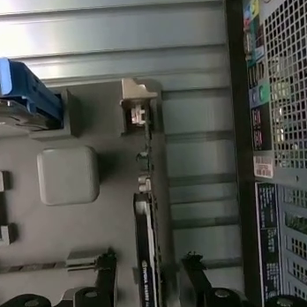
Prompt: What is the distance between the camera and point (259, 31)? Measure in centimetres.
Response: 27.4 cm

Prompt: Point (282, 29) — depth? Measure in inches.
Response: 9.5 in

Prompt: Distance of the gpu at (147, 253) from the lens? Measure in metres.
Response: 0.235 m

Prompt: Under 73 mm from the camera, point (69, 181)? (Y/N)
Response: N

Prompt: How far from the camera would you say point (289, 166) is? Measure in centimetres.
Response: 24.4 cm

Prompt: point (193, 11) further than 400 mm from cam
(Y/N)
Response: N

